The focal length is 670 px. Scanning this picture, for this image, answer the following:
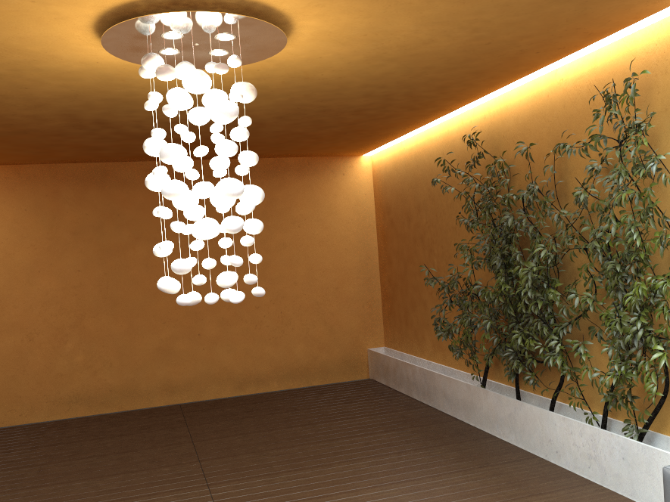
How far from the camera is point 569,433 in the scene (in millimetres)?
4824

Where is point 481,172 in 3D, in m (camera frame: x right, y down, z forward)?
(1.38, -0.73, 6.28)

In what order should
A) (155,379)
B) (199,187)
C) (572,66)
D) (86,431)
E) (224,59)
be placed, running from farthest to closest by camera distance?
(155,379), (86,431), (572,66), (224,59), (199,187)

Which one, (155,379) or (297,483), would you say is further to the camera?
(155,379)

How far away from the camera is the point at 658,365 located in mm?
4093

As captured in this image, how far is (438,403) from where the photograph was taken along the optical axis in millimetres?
6943

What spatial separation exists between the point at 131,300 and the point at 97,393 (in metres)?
1.17

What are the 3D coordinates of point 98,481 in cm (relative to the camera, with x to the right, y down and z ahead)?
(-191, 187, 541)

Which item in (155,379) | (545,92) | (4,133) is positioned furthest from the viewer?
(155,379)

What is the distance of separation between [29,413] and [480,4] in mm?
6810

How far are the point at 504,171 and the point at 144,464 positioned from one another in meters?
3.91

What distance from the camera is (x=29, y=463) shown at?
6079mm

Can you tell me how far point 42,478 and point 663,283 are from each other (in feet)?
16.3

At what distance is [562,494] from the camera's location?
4.41 meters

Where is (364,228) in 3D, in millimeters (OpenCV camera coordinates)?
(398, -300, 9033)

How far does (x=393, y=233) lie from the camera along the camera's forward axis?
8.50 m

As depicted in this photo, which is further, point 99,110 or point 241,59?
point 99,110

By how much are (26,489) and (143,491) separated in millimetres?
1028

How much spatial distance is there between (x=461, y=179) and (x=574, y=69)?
1944mm

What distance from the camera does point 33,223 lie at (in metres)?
7.86

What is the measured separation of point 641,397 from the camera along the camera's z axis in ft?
14.6

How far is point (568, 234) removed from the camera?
16.7 ft
